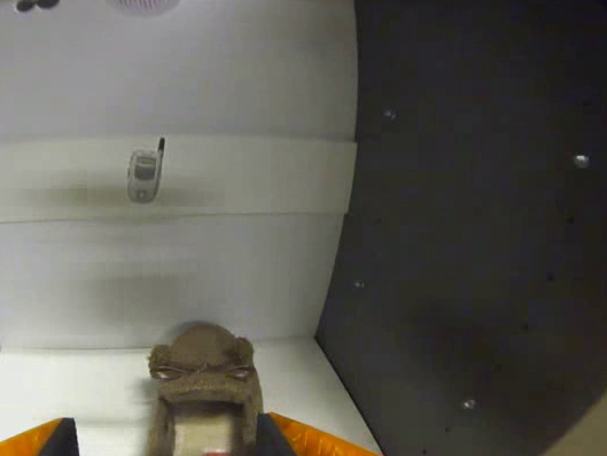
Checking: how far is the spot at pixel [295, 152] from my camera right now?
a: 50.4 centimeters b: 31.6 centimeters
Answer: b
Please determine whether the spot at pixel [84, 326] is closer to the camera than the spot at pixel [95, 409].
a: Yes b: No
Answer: b
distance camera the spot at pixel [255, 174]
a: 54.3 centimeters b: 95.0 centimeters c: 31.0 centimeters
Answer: c
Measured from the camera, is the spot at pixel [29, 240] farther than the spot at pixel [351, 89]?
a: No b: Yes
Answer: a
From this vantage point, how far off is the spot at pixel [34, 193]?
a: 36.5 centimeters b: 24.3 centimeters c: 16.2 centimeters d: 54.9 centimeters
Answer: b
